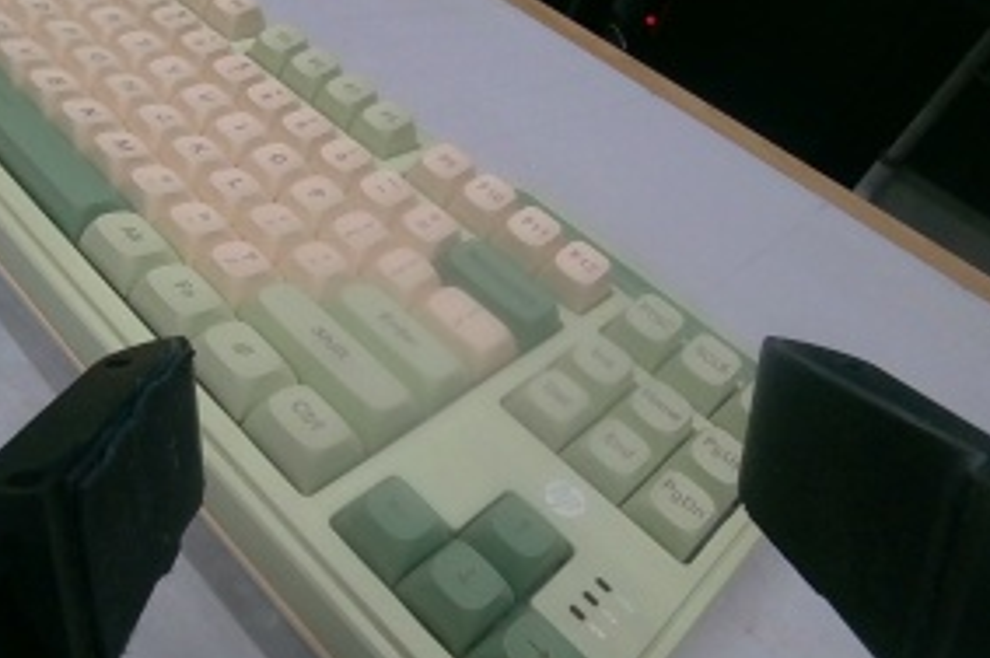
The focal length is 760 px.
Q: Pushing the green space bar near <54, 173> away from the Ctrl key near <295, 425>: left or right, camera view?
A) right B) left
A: B) left
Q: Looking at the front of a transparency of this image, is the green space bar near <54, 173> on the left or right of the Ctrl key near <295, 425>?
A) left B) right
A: A) left
